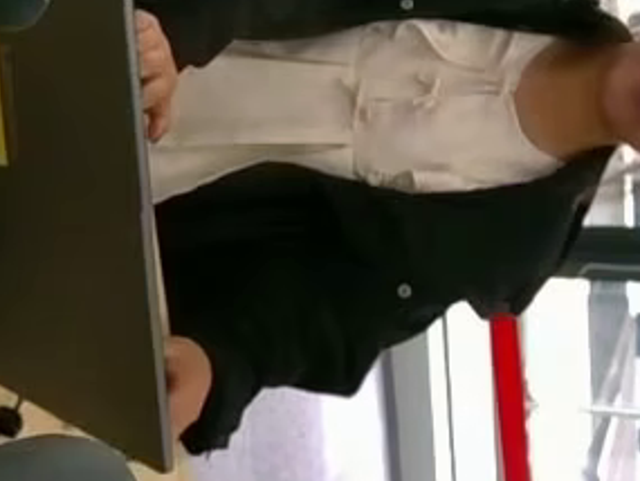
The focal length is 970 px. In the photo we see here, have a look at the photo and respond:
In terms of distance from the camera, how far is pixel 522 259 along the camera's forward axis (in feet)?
3.107

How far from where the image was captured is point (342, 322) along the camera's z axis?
0.931m

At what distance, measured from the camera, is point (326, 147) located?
0.941 metres

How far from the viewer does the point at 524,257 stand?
94.6 cm

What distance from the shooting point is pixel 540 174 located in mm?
934

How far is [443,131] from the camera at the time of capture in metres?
0.923
